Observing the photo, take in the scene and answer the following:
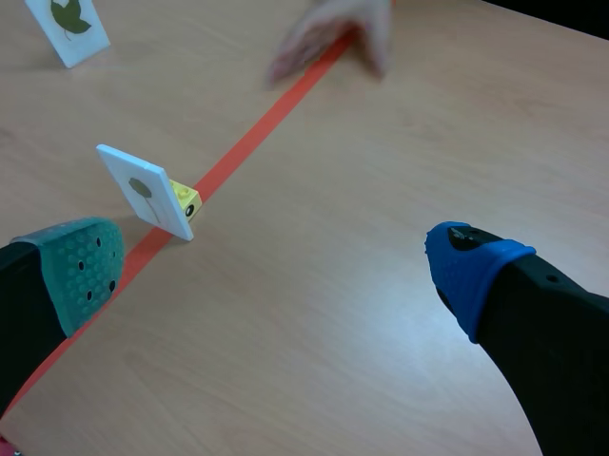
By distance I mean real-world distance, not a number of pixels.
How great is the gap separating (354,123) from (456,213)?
14.5 centimetres

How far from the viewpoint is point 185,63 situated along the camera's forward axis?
0.447 metres

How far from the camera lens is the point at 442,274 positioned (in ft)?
0.348

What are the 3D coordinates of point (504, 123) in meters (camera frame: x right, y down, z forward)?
(0.218, -0.115, 0.414)

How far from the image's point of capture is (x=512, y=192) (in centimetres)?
36.5

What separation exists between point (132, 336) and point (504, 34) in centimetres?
57.2

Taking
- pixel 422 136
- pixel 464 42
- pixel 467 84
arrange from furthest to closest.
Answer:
pixel 464 42 > pixel 467 84 > pixel 422 136

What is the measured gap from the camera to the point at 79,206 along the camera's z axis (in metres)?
0.338

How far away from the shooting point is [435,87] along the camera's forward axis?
44.1 cm

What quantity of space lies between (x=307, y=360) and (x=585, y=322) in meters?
0.236

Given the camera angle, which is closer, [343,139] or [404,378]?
[404,378]

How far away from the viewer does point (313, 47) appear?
445 millimetres

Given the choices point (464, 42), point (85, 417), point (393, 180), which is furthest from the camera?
point (464, 42)

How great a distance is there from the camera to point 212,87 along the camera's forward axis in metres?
0.426

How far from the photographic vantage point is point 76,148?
1.223ft

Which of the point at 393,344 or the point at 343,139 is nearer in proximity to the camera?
the point at 393,344

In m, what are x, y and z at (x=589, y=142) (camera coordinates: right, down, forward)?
(0.306, -0.093, 0.403)

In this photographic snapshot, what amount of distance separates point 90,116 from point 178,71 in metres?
0.111

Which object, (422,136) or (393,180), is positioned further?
(422,136)

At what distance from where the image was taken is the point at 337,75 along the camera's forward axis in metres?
0.445

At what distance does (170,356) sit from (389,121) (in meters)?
0.316

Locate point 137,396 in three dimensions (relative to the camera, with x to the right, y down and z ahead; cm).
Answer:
(-12.2, 12.1, 26.0)

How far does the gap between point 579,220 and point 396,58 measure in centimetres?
28.0
